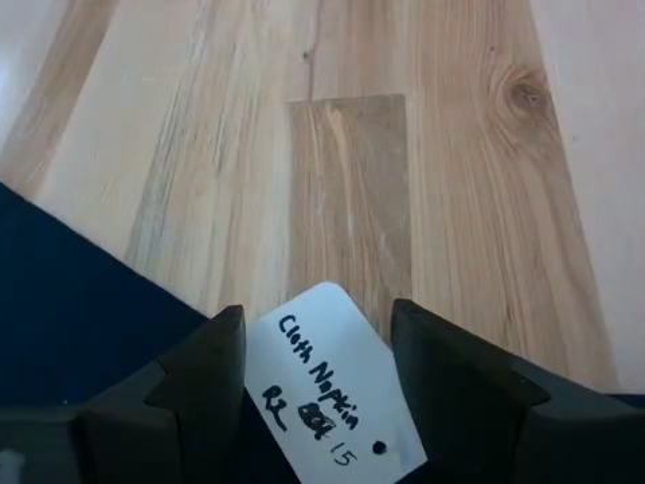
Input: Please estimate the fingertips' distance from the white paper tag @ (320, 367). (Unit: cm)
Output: The white paper tag @ (320, 367) is 1.1 centimetres away.
